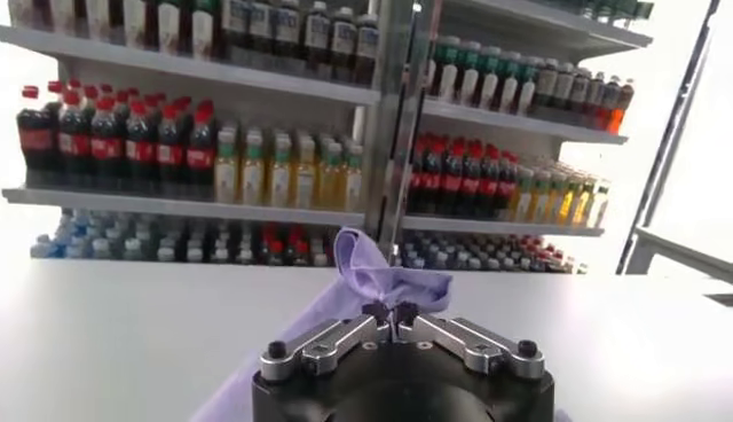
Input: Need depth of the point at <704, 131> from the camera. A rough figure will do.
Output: 2.1 m
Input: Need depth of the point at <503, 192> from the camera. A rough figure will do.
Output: 1.3 m
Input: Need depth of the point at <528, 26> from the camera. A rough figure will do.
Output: 1.3 m
